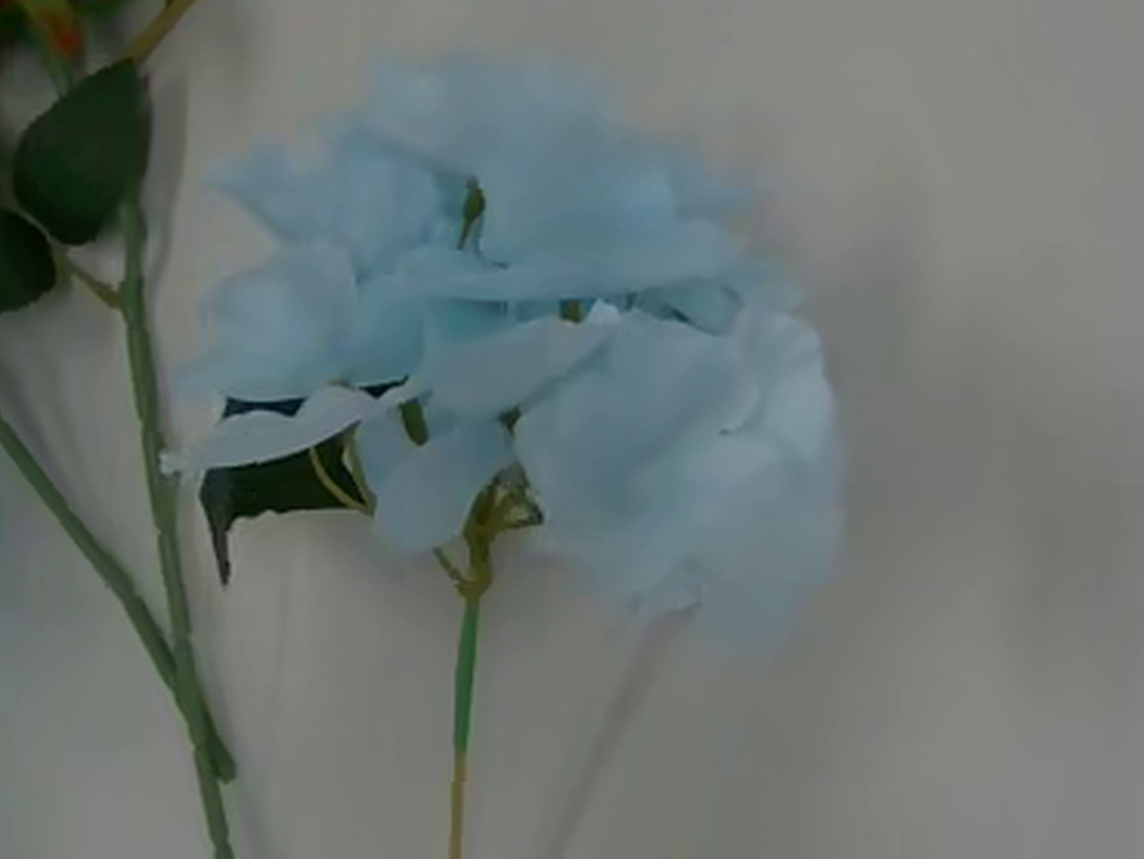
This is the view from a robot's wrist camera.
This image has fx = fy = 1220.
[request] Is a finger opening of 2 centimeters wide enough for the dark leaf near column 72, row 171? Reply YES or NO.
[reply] NO
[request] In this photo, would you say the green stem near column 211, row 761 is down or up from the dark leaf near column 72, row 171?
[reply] down
